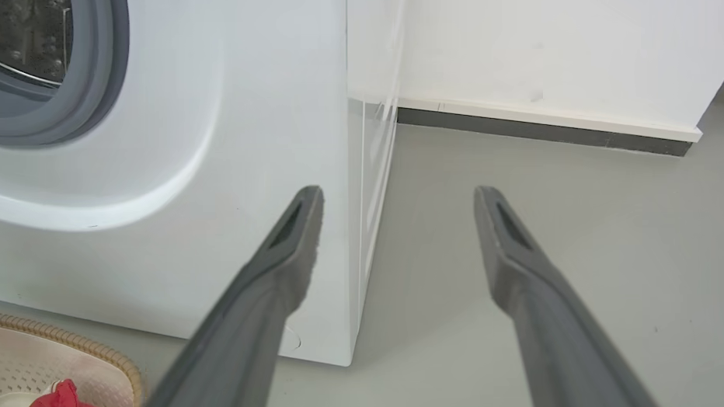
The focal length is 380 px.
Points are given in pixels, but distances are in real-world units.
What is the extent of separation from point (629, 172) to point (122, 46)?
92.5 cm

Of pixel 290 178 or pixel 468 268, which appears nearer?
pixel 290 178

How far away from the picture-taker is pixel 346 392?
1.624 ft

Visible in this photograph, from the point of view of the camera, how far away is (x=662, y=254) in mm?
634

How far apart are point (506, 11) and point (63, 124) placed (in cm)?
73.2

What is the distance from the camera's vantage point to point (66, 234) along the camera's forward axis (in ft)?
1.232

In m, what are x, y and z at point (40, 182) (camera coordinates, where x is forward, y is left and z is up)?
(0.364, 0.295, 0.019)

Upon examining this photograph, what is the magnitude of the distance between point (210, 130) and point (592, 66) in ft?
2.615

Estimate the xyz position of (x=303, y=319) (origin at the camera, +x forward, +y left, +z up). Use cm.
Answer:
(41.8, 6.1, -12.2)

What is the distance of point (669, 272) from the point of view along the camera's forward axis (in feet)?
1.994

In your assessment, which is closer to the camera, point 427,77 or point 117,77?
point 117,77

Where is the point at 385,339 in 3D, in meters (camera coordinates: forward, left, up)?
(0.546, -0.034, -0.188)

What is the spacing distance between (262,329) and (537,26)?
83.0cm

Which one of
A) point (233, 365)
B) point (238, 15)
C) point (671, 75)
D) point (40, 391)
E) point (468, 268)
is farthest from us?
point (671, 75)

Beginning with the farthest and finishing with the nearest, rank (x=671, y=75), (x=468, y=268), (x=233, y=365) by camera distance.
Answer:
(x=671, y=75) → (x=468, y=268) → (x=233, y=365)

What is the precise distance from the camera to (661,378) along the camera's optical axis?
0.487 m

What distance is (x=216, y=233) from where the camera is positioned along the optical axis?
1.090 feet

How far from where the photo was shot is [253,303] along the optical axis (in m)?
0.077

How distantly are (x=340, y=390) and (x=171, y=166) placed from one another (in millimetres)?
347

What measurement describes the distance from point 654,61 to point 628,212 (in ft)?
1.045

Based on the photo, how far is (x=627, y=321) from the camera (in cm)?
55.0

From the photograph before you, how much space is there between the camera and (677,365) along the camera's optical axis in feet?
1.633

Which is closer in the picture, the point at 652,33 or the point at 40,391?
the point at 40,391
